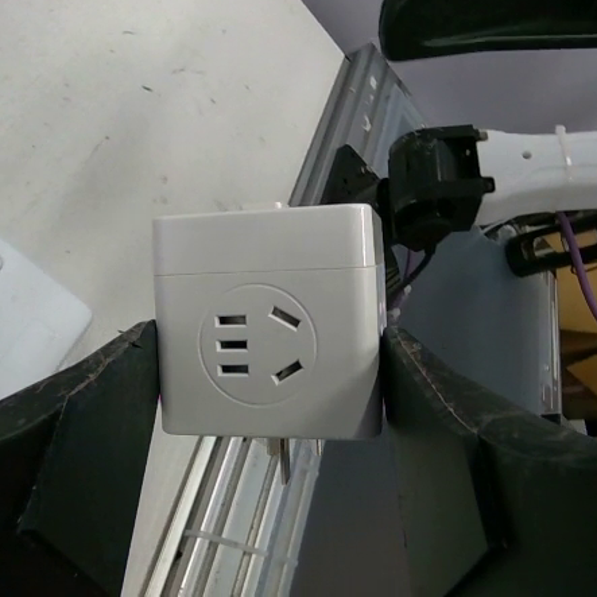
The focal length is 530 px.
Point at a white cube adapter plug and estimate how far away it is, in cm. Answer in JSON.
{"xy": [270, 297], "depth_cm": 13.3}
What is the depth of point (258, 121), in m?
0.48
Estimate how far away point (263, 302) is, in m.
0.13
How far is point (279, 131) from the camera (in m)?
0.50
